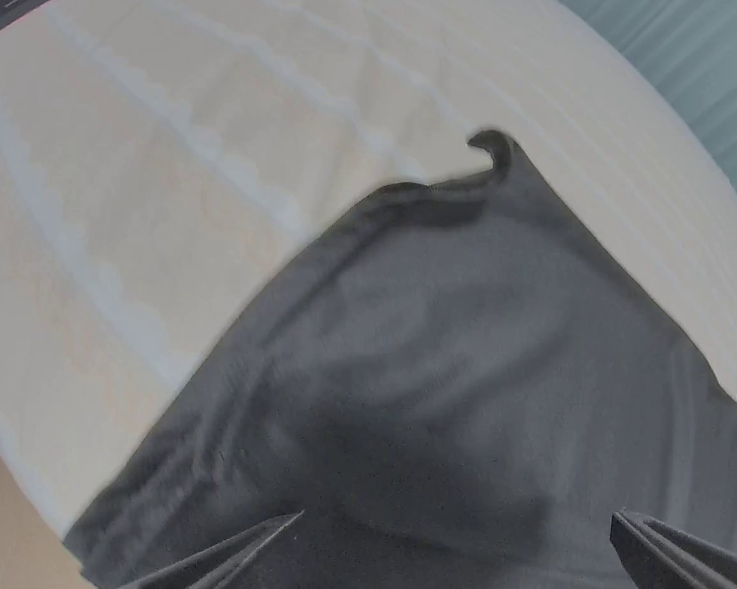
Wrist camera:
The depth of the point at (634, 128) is 383 mm.
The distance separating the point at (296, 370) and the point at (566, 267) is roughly 166 mm.
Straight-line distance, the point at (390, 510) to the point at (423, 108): 239 mm.
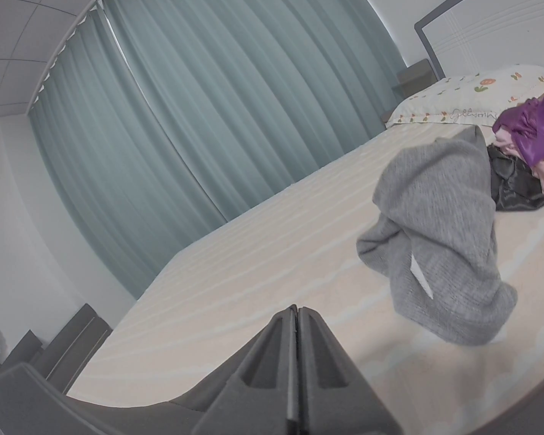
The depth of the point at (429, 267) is 130 mm.
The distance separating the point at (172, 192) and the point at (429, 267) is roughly 1628 mm.
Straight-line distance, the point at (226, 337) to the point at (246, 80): 1367 mm.
